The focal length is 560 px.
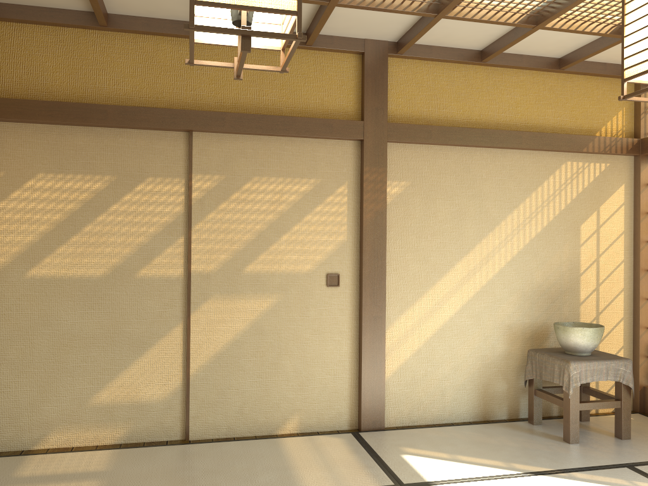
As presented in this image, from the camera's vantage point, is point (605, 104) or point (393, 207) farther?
point (605, 104)

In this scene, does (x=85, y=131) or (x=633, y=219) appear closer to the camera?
(x=85, y=131)

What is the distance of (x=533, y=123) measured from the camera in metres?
4.70

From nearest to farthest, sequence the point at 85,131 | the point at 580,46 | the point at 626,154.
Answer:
the point at 85,131
the point at 580,46
the point at 626,154

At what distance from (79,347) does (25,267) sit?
65 cm

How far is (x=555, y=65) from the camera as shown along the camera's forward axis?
467 centimetres

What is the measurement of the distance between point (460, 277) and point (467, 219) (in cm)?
48

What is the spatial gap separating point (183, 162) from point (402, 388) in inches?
94.9

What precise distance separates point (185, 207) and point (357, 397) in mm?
1943

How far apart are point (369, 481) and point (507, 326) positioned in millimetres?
1929

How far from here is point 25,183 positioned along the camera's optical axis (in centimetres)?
383

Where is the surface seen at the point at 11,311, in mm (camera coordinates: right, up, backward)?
(-2123, -466, -3806)

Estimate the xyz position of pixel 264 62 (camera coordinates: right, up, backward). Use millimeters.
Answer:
(-441, 1342, -4182)

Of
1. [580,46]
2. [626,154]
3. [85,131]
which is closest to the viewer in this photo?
[85,131]

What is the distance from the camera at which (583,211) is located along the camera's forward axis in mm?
4804

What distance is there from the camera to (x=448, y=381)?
451 centimetres

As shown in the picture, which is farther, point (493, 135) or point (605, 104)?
point (605, 104)

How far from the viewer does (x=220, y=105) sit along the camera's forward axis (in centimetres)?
411

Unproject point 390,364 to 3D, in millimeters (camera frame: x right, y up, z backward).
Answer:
(518, -949, -4396)

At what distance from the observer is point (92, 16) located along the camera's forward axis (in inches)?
151

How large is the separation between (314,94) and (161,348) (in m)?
2.20

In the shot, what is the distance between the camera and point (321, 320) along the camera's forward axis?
4.28 metres

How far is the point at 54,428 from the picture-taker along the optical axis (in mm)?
3866
